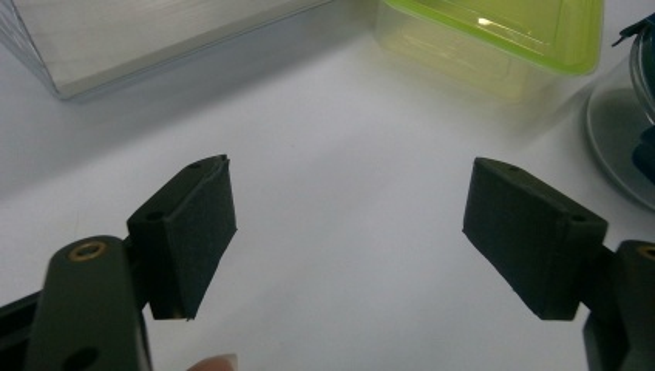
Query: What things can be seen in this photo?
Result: A clear-sided box, a container with a yellow-green lid, part of a round see-through object with dark blue parts, two black gripper jaws and a fingertip.
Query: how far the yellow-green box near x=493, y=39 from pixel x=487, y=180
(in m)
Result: approximately 0.155 m
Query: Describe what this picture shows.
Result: Two black gripper jaws are held open over an empty patch of a white surface, with a few containers near the top and right edges and a fingertip at the bottom.
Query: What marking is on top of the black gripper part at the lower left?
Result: It has a small brass-coloured ring on it.
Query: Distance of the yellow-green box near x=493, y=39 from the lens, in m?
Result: approximately 0.208 m
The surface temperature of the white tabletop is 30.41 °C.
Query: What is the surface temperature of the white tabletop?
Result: 30.41 °C
